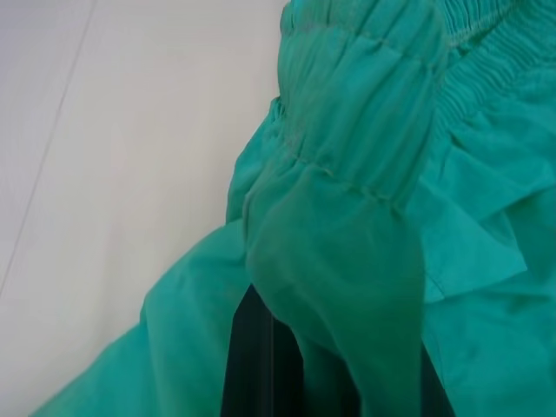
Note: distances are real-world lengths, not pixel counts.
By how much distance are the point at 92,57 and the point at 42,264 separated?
0.196 m

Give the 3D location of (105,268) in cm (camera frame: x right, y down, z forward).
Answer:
(-9.7, 3.3, 19.1)

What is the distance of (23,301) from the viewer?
19.4cm

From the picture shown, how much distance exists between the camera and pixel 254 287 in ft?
0.240

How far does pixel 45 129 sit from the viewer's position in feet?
0.873

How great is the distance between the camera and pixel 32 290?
0.196 meters

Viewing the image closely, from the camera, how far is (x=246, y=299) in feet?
0.234

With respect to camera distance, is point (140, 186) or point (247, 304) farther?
point (140, 186)

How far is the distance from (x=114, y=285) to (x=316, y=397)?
157mm

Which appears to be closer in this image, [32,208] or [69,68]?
[32,208]

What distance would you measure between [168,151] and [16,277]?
11.7 centimetres

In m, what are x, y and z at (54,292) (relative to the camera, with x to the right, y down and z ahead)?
(-0.127, 0.047, 0.192)

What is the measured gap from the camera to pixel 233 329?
0.222 ft

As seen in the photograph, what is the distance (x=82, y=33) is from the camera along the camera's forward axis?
1.072 ft

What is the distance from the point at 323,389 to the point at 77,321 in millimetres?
166

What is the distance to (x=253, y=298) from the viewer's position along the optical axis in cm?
7.1
